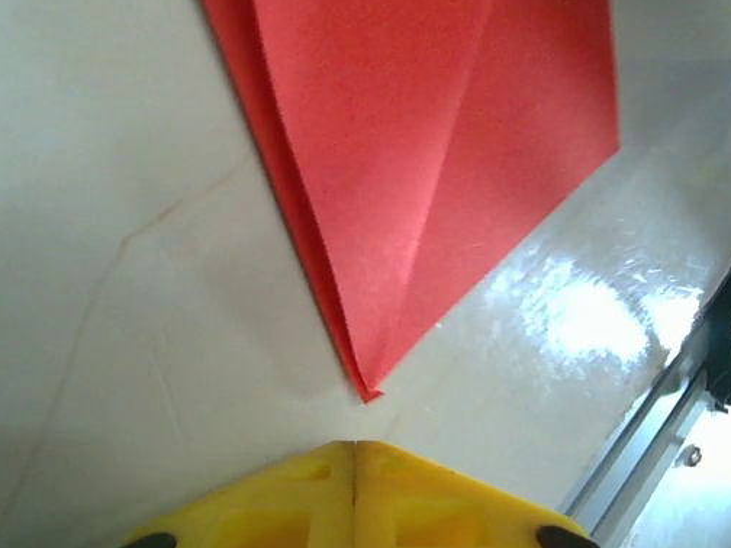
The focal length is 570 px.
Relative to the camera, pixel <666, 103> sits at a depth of 16.8 cm.
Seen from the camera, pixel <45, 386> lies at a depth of 6.6 cm.
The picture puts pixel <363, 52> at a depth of 8.5 cm.
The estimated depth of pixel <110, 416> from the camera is 7.3 cm.
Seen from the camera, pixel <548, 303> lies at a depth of 14.7 cm.
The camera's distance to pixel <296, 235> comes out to 8.6 cm.
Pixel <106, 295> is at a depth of 6.9 cm.
